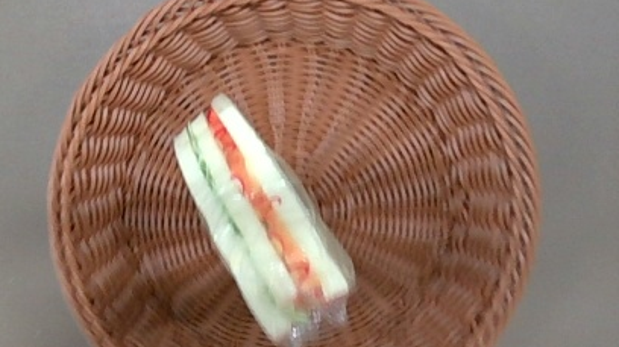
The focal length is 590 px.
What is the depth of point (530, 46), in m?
0.38
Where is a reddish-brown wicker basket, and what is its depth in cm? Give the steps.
Location: (395, 118)
Opposite edges: (50, 205), (537, 205)
Size in pixels = 537 − 50 = 487 px
Real size ≈ 28.7 cm
Distance from the camera = focal length × real size / size in pixels = 590 × 28.7 / 487 = 34.8 cm
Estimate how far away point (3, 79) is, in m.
0.39
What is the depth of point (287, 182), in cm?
31.4
